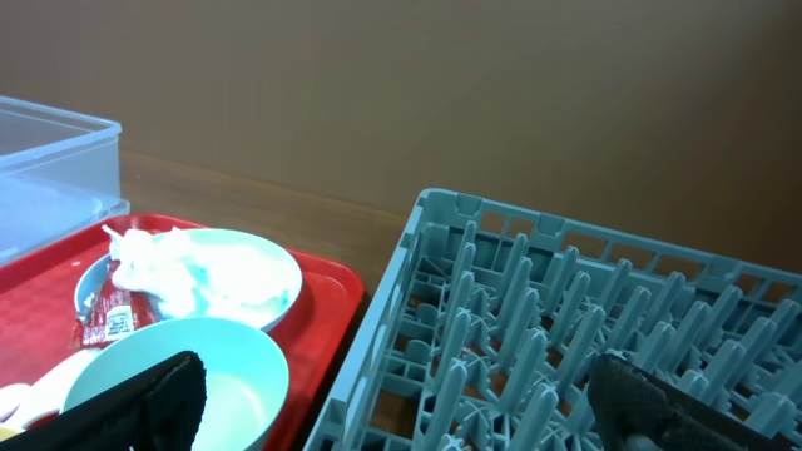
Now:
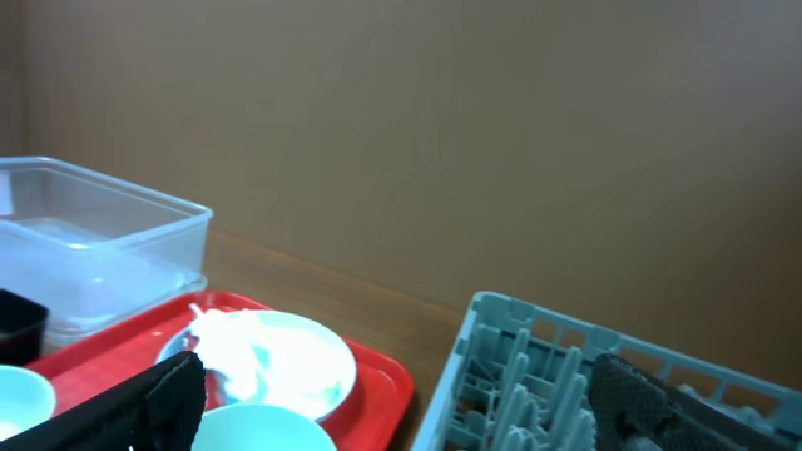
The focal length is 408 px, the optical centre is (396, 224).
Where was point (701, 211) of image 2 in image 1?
[643, 92]
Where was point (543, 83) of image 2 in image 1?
out of view
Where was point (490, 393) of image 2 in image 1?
[441, 288]
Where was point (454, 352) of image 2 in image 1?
[399, 246]
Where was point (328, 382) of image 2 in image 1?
[274, 292]
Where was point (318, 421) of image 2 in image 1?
[265, 329]
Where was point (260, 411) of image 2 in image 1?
[201, 325]
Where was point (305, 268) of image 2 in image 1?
[243, 186]
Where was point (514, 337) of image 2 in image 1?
[462, 232]
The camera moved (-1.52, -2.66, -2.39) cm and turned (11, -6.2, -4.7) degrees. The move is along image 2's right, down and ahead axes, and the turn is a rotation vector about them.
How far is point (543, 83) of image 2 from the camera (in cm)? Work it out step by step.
Same point in image 1: out of view, so can't triangulate
Estimated depth ≈ 55.3 cm
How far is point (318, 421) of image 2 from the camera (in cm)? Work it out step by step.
Same point in image 1: (265, 329)
Lens distortion: small
With the camera's turn undone = (265, 329) rotated by (-11, 6.2, 4.7) degrees = (294, 403)
Parallax in x = 294 − 318 = -24 px
Pixels from centre = 294 − 396 = -102 px
Depth = (focal length × move right − pixels from centre × move ahead) / parallax = (408 × (-1.52) − (-102) × (-2.39)) / (-24) = (-620.16 − 243.78) / (-24) = -863.94 / (-24) = 36.0 cm
